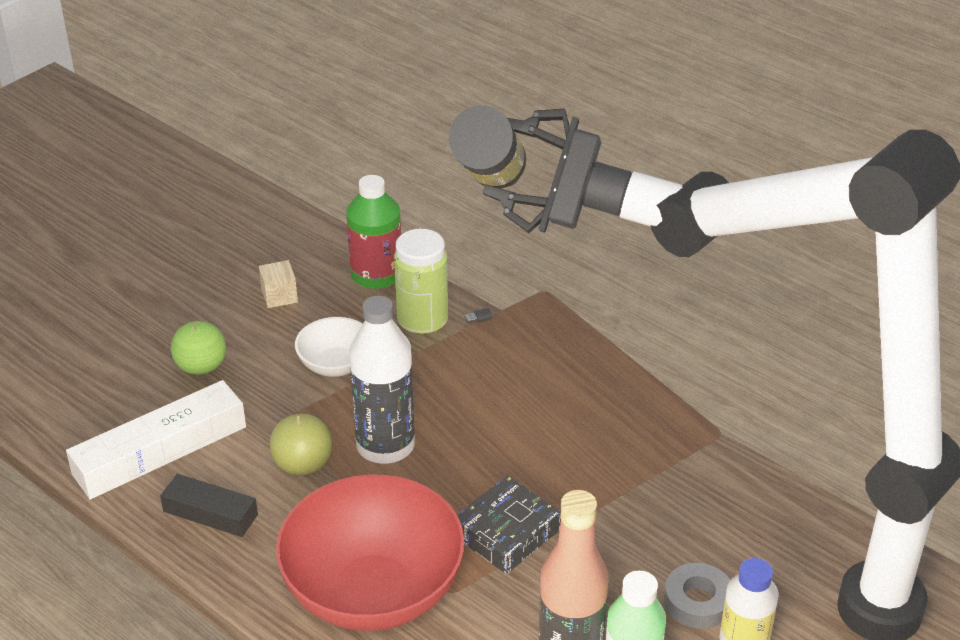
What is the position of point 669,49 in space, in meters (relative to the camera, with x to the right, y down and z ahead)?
(0.489, -0.698, 4.019)

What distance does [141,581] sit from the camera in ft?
8.806

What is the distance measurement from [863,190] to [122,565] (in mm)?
1826

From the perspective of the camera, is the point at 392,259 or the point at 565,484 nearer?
the point at 565,484

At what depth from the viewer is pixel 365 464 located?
1.671 meters

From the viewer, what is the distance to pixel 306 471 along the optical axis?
163.4 cm

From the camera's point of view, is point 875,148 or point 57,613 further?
point 875,148

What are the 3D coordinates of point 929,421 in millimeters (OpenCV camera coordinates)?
(386, 87, 1337)

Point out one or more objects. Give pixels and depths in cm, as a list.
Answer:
- bottle (574, 576): 134.6 cm
- jar (421, 281): 177.3 cm

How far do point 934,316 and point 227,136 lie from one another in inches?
104.57

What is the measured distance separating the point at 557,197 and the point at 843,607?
0.484 m

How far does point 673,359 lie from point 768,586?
169.7cm

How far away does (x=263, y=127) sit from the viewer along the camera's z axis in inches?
147.53

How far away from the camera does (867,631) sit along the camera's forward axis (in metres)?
1.483

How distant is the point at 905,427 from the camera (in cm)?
134.1

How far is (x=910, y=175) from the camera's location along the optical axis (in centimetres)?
120.1

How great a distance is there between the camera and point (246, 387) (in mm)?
1763

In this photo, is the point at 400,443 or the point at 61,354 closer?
the point at 400,443
